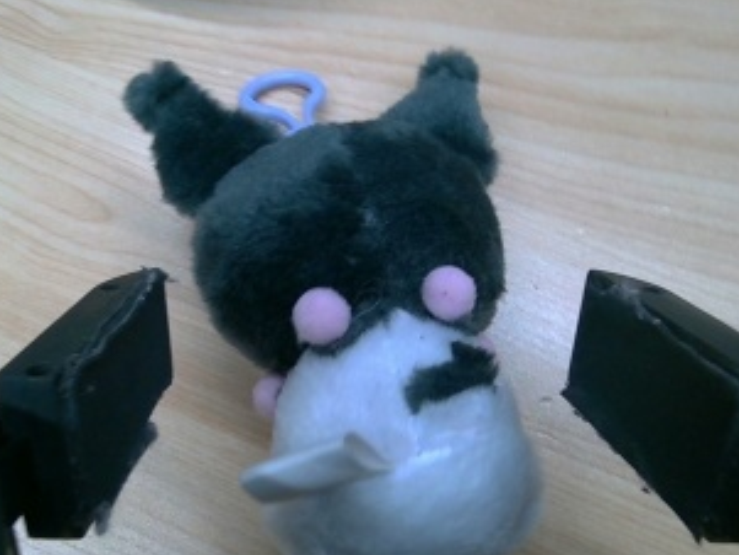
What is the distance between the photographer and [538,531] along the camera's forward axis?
0.131 m

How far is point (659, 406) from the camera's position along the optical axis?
81mm

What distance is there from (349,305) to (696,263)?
0.114 meters

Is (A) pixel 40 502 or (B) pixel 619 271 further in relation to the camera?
(B) pixel 619 271

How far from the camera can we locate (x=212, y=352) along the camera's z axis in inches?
5.57

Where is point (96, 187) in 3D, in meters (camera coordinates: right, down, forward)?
(-0.084, -0.028, 0.158)

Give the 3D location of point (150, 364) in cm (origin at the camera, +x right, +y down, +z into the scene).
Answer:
(-3.7, 1.5, 8.8)

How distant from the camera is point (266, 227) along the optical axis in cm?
10.5

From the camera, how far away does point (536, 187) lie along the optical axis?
0.547ft

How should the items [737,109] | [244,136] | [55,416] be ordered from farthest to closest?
[737,109] → [244,136] → [55,416]

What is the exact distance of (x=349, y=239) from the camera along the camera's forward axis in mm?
104

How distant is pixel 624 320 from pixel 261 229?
6.7 centimetres

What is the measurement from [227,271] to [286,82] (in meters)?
0.093

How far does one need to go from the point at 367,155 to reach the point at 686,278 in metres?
0.104

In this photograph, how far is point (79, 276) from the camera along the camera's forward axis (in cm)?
14.7

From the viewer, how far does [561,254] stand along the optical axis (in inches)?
6.25

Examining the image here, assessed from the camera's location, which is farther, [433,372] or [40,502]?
[433,372]

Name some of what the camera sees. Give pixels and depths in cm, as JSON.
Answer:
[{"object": "plush toy", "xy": [359, 342], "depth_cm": 9.7}]
